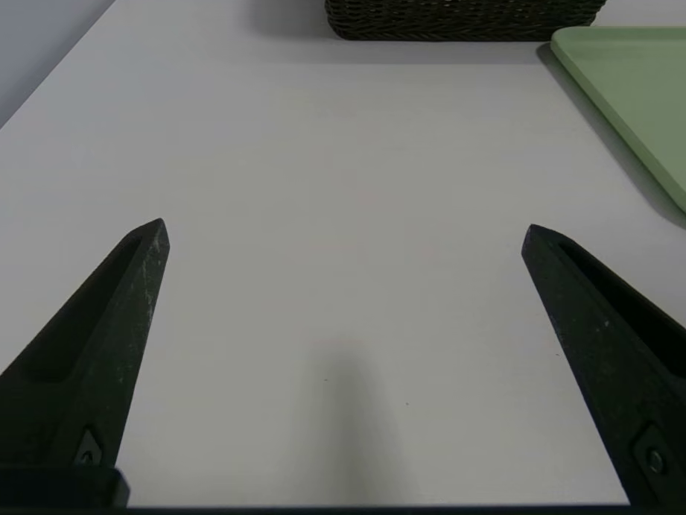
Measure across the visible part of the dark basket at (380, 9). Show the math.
Real size ≈ 23.7 cm
Edges: (326, 9), (598, 9)
Size in the image = 598 - 326 = 272 px
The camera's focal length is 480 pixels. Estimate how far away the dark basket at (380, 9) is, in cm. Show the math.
Depth = focal length * real size / size in the image = 480 * 23.7 / 272 = 41.8 cm
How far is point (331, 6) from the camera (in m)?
0.42
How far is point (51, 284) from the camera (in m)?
0.23
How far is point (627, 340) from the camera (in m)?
0.08
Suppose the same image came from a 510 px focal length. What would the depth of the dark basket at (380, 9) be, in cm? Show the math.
Depth = focal length * real size / size in the image = 510 * 23.7 / 272 = 44.4 cm
